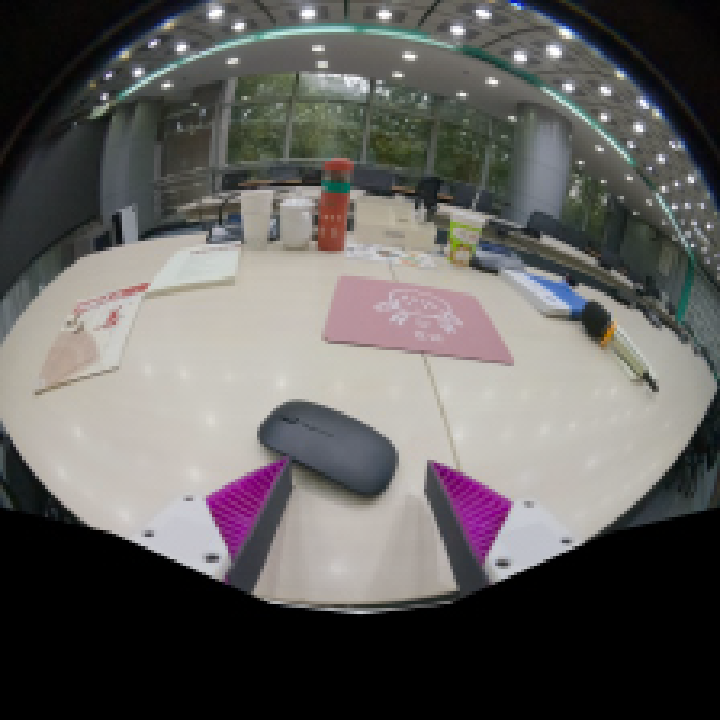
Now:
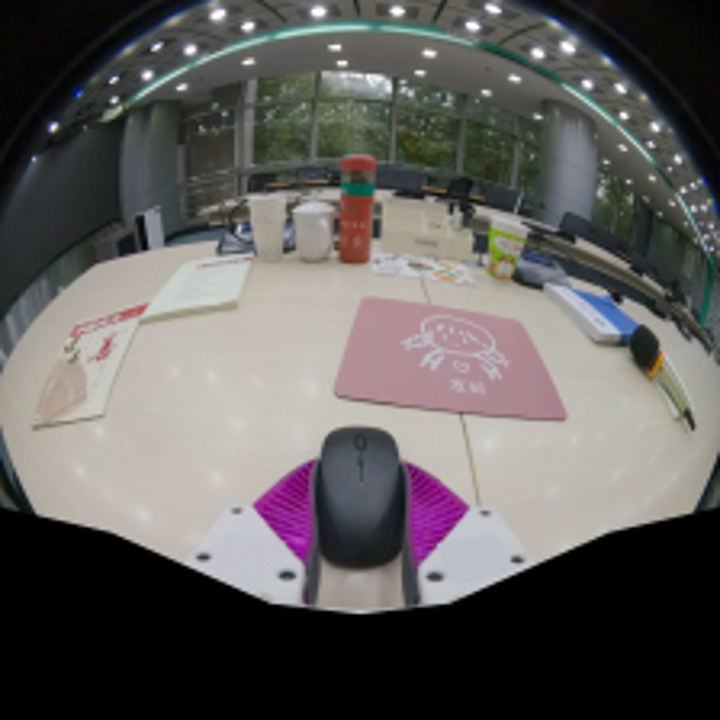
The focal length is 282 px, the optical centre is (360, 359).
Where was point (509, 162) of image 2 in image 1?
[480, 162]
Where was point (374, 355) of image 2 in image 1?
[352, 314]
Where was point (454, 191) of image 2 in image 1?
[423, 190]
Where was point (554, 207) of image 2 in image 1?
[523, 206]
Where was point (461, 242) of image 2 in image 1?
[425, 234]
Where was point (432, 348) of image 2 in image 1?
[398, 311]
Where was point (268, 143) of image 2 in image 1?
[242, 142]
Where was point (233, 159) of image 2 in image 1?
[207, 158]
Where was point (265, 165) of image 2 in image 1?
[238, 164]
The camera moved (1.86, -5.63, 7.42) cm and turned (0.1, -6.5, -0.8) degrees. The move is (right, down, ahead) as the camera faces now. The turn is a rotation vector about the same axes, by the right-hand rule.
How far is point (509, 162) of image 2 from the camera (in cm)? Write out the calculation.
Same point in image 1: (480, 162)
Lens distortion: too large to triangulate
Estimated depth: about 376.8 cm
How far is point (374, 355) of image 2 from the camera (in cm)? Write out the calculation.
Same point in image 1: (352, 314)
Lens distortion: small
With the camera's turn undone = (352, 314) rotated by (-0.1, 6.5, 0.8) degrees = (385, 314)
Disparity in y = 314 - 355 = -41 px
Pixels from centre = 314 - 359 = -45 px
Depth = (focal length * move down - pixels from centre * move ahead) / disparity = (282 * (-5.63) - (-45) * 7.42) / (-41) = (-1587.66 - (-333.9)) / (-41) = -1253.76 / (-41) = 30.6 cm
